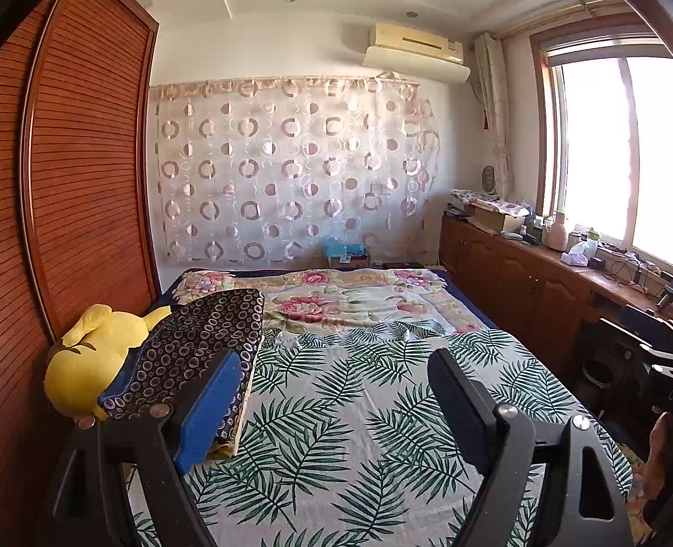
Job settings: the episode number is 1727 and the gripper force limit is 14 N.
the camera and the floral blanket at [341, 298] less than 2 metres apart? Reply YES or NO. YES
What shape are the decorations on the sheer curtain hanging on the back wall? They are round, mostly rings and circles.
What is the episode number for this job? The episode number is 1727.
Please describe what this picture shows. A bedroom seen between two dark robotic gripper arms, with a large bed, a yellow plush toy, wooden furniture and a bright window.
